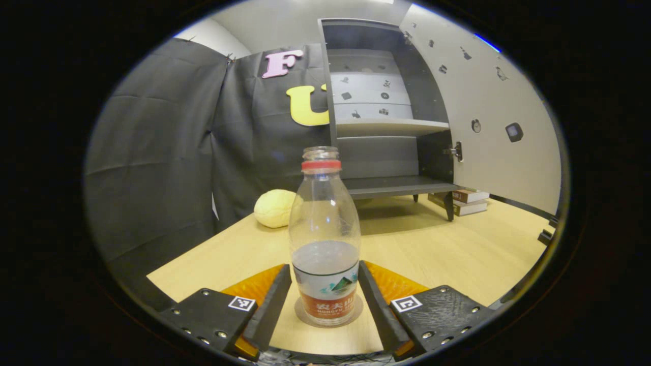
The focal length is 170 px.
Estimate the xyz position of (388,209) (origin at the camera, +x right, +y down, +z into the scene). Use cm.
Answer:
(25.2, 11.1, 59.7)

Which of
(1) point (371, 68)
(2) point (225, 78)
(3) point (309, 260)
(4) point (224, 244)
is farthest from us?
(2) point (225, 78)

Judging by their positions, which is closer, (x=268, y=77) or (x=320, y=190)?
(x=320, y=190)

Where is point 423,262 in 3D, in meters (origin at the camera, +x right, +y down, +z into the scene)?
(0.201, 0.180, 0.244)

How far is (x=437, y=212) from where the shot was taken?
18.77 inches

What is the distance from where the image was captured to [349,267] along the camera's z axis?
10.7 centimetres

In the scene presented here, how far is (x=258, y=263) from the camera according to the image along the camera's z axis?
0.294 metres

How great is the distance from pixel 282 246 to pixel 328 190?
336 millimetres

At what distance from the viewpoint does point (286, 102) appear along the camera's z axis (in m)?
0.748

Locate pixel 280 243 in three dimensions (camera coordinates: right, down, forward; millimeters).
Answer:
(-117, 178, 391)

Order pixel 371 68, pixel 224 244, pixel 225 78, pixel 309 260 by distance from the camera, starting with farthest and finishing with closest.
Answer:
pixel 225 78, pixel 371 68, pixel 224 244, pixel 309 260

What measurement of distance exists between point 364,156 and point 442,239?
1.439 ft

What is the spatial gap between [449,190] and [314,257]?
0.420 m

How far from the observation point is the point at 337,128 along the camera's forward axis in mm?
409

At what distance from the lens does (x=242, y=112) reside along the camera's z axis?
2.436 ft

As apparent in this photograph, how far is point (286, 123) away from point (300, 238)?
774mm

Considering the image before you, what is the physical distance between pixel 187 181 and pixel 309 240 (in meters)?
0.818

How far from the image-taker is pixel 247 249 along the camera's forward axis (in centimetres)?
35.3

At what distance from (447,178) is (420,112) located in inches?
13.22

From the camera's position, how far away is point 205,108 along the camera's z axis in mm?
638

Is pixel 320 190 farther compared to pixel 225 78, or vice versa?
pixel 225 78

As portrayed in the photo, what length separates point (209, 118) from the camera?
68.1 centimetres

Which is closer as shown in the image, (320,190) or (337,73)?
(320,190)
